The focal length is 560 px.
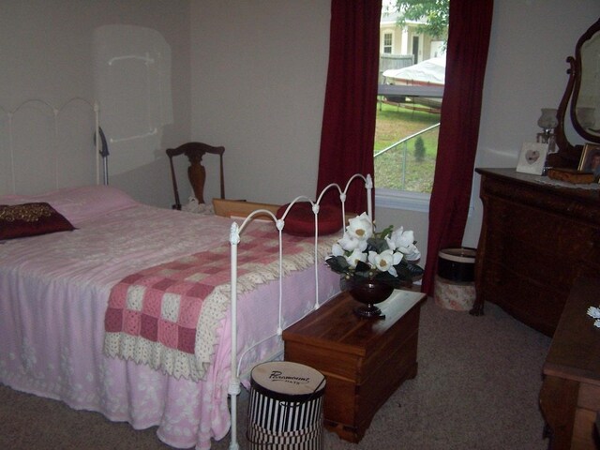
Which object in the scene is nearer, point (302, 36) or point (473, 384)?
point (473, 384)

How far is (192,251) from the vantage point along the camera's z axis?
9.27 ft

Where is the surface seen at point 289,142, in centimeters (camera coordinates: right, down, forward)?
(-9, -68, 469)

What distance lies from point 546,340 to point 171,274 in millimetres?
2380

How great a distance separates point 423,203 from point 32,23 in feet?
9.63

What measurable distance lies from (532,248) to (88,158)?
3.01 metres

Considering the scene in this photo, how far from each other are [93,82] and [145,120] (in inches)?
23.4

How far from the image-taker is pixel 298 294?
261 cm

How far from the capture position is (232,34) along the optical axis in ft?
15.6

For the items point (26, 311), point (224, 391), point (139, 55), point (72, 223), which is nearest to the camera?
point (224, 391)

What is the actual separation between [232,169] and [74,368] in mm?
2795

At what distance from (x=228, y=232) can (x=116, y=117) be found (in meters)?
1.60

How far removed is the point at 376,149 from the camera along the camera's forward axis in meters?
4.54

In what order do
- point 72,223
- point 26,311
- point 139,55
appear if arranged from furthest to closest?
point 139,55 → point 72,223 → point 26,311

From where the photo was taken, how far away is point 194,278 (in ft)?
7.55

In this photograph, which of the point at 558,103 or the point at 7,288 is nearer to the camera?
the point at 7,288

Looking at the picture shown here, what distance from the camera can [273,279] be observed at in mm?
2404

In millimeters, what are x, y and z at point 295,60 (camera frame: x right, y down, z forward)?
(-34, -1325, 4523)

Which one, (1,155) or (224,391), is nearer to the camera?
(224,391)

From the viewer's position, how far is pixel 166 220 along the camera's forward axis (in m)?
3.49

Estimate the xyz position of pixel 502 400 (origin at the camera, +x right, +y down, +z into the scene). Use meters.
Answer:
(0.98, 0.85, 2.73)

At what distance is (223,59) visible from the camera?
4836 millimetres

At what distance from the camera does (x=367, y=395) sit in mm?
2346
